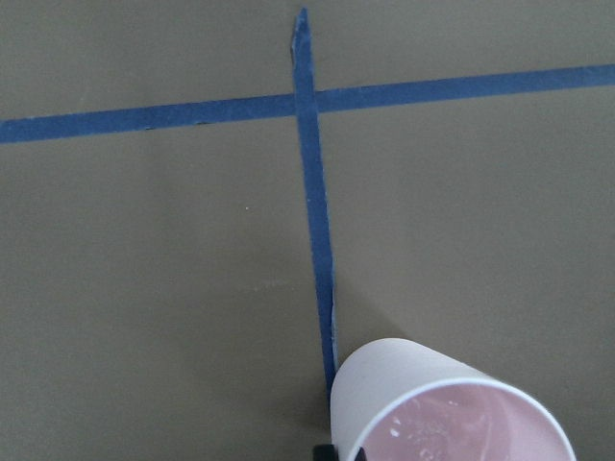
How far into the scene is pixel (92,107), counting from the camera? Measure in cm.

About 20.0 centimeters

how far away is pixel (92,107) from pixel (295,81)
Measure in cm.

About 9.2 centimeters

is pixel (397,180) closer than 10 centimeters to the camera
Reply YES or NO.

NO

